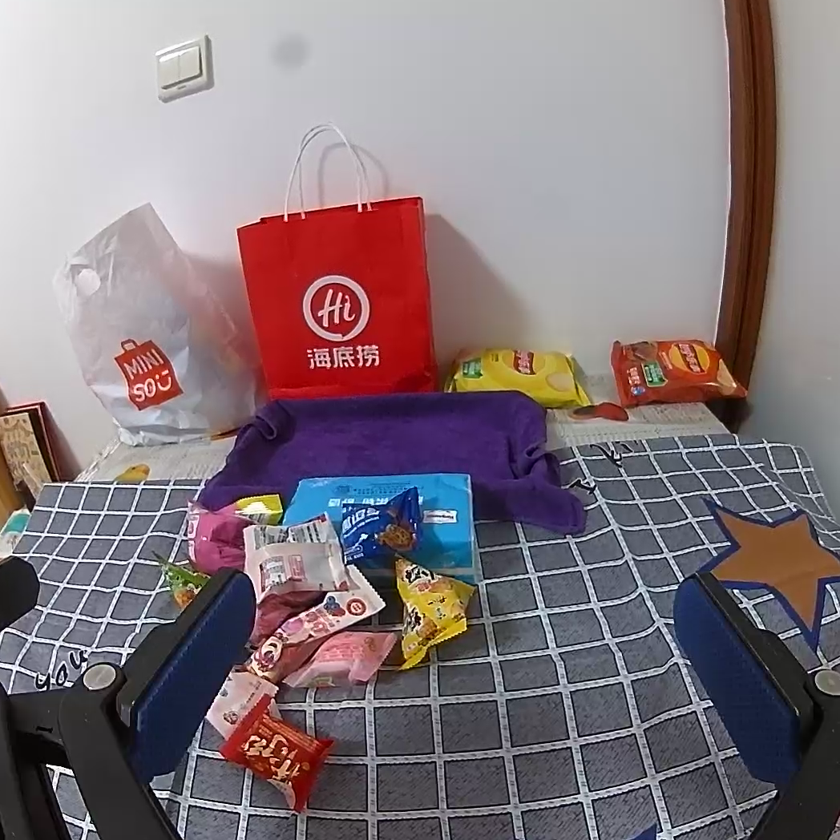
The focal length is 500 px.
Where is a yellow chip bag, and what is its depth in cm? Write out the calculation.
Pixel: (522, 377)
Edges: (455, 363), (584, 385)
Span in the image = sqrt((584 - 455)^2 + (385 - 363)^2) = 131 px
Actual span: about 17.6 cm
Depth = focal length * actual span / span in the image = 500 * 17.6 / 131 = 67.2 cm
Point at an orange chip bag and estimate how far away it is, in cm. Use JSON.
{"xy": [676, 370], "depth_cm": 65.5}
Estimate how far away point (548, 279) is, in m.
0.67
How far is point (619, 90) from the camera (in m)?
0.53
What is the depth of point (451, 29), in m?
0.48
